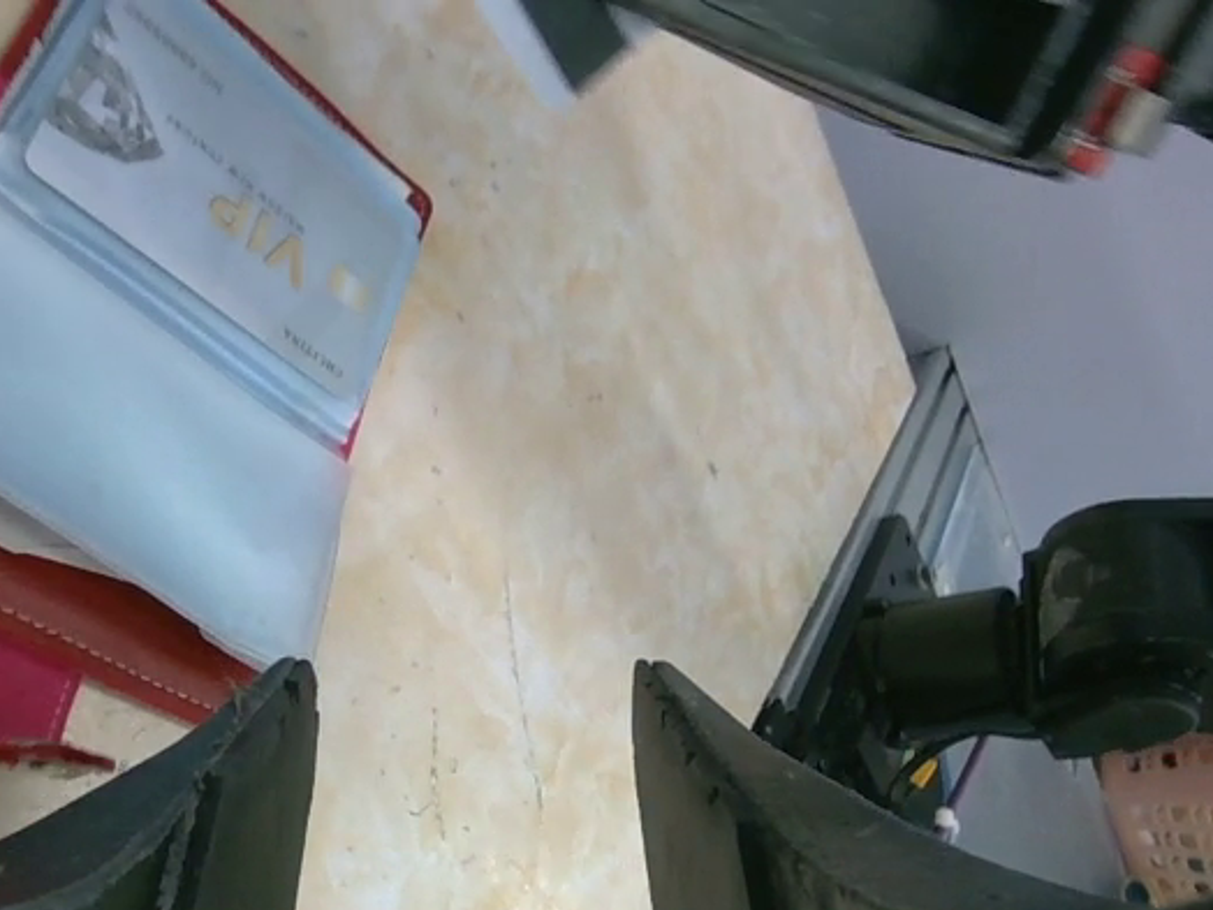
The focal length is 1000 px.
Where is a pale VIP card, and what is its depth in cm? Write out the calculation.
Position in the image: (172, 144)
Opposite edges: (77, 58), (392, 291)
Size in pixels = sqrt((392 - 77)**2 + (291 - 58)**2) = 392 px
Actual size ~ 8.6 cm
Distance = focal length * actual size / size in pixels = 1000 * 8.6 / 392 = 21.9 cm
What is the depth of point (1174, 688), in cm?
34.4
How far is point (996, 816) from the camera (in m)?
0.56
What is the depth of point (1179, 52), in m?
0.16
